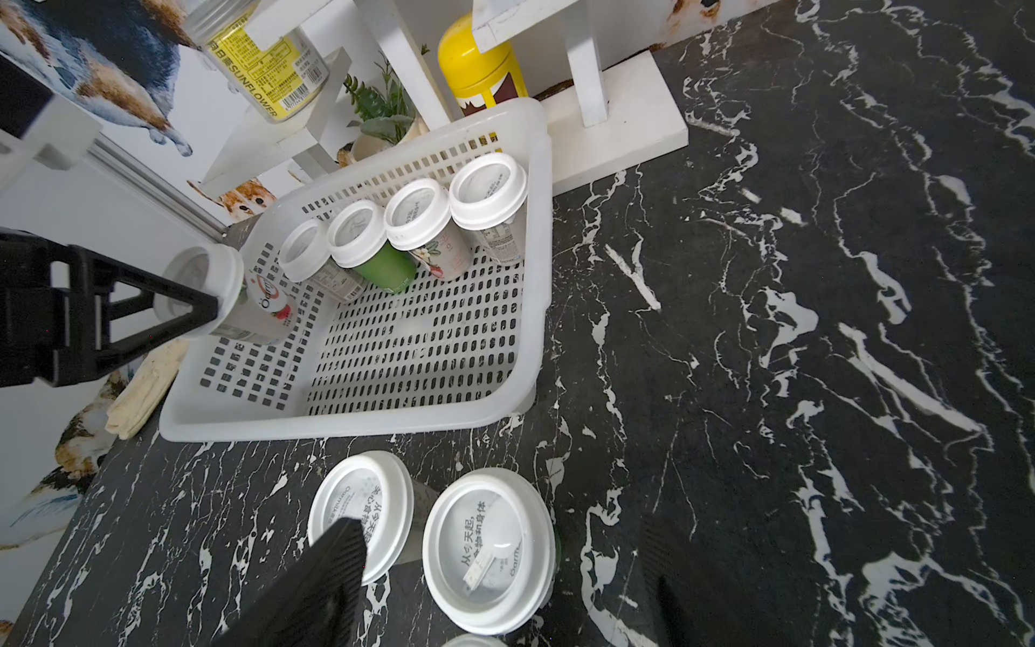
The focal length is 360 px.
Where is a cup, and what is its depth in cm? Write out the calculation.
Pixel: (422, 230)
Endpoints: (393, 246), (453, 222)
Size in the image = √((453 − 393)² + (246 − 222)²) = 65 px
Real size ≈ 5.9 cm
Depth = focal length × real size ÷ size in the image = 360 × 5.9 ÷ 65 = 32.7 cm
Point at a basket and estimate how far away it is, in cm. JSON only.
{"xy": [426, 358], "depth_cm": 35.6}
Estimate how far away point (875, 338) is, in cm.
22.0
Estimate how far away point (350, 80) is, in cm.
41.1
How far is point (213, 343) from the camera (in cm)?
35.4
